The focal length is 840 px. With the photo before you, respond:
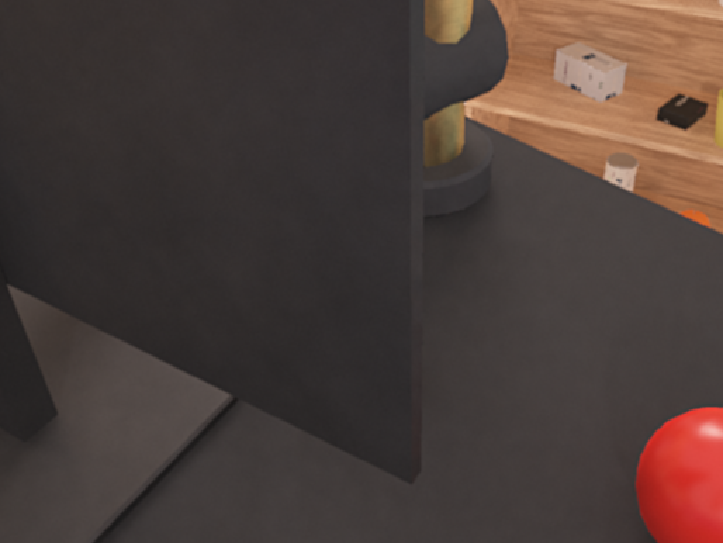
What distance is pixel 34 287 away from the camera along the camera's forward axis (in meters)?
0.443

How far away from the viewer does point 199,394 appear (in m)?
0.530

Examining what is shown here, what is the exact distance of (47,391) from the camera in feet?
1.669

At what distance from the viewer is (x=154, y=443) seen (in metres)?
0.503

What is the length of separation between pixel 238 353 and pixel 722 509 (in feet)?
0.766

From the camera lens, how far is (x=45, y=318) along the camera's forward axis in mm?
589

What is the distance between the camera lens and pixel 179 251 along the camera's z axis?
0.347 meters

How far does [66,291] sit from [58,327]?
0.559 ft

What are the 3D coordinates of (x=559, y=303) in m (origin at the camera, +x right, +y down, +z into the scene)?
(0.141, 0.022, 0.594)

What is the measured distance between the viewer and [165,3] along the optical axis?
0.879 ft

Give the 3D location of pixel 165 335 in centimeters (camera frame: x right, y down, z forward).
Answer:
(-9.0, 2.9, 39.4)

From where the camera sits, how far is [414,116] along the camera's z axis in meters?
0.240

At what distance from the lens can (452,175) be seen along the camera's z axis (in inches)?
26.03

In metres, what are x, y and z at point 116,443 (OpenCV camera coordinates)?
(-0.143, 0.101, 0.504)
